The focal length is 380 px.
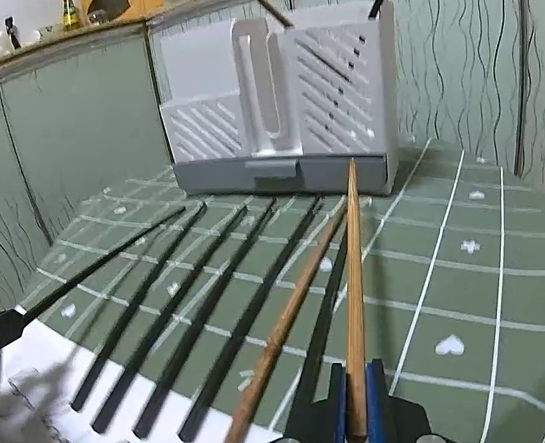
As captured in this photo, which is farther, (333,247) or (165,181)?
(165,181)

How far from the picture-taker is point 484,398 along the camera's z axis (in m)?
0.139

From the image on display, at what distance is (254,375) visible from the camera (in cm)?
18.7

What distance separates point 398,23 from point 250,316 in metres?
0.629

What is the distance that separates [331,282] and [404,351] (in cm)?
7.4

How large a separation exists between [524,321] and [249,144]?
292mm

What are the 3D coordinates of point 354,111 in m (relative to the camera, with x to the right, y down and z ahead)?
(0.067, -0.097, 0.314)

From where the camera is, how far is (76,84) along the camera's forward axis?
31.12 inches

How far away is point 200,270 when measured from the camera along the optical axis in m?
0.284

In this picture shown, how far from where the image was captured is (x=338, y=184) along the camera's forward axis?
346 mm

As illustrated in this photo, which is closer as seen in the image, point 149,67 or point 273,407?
point 273,407

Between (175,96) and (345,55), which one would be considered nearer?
(345,55)

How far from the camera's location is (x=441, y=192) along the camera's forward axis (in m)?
0.335

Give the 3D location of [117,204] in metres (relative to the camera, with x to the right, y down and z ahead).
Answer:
(-0.205, -0.028, 0.467)

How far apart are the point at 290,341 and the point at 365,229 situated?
0.411 feet

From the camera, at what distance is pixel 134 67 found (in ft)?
3.046

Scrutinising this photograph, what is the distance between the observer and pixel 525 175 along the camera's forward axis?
23.40 inches
